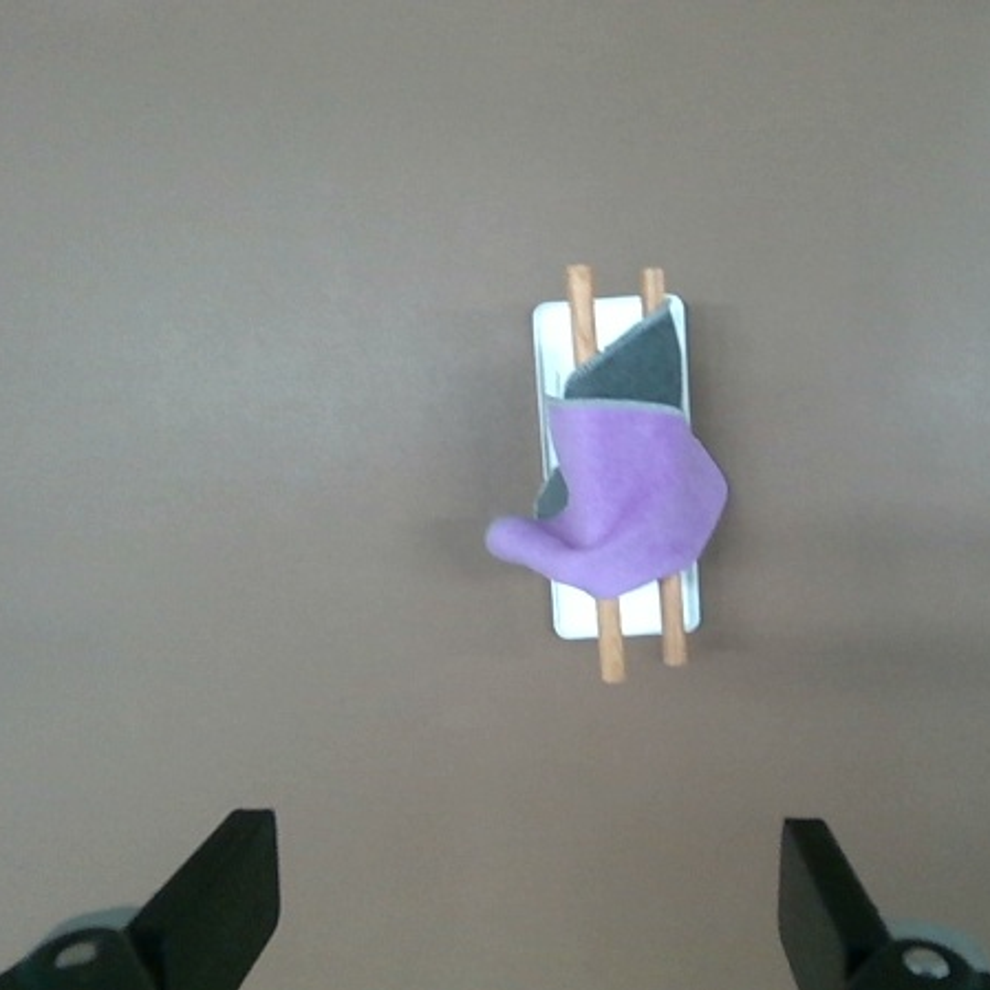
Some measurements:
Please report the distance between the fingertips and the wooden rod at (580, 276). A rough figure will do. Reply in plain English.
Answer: Right now, the wooden rod at (580, 276) is 380 mm from the gripper tips.
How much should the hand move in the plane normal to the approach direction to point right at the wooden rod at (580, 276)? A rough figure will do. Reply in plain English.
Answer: The alignment correction needed for the wooden rod at (580, 276) in the gripper's frame is 8 mm to the right and 181 mm up.
